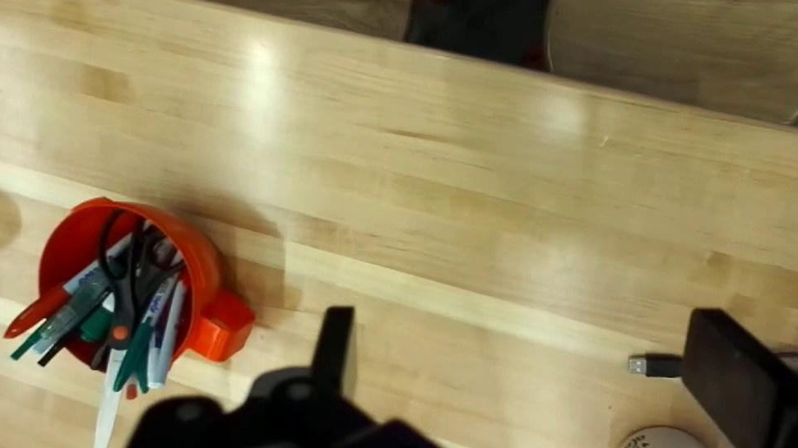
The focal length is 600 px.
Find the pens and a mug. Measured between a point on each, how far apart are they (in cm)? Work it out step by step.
Pens: pixel (168, 334), depth ≈ 45.9 cm
Mug: pixel (203, 254), depth ≈ 47.2 cm
Difference in the image plane ≈ 6.5 cm
Depth difference = 47.2 - 45.9 = 1.3 cm
Straight-line distance = √(difference in the image plane² + depth difference²) = √(6.5² + 1.3²) = 6.6 cm
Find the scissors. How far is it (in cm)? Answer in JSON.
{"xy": [120, 331], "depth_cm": 45.9}
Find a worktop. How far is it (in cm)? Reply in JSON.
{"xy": [461, 214], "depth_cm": 47.9}
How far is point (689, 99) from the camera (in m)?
0.734
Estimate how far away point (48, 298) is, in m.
0.467
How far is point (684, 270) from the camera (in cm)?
45.3
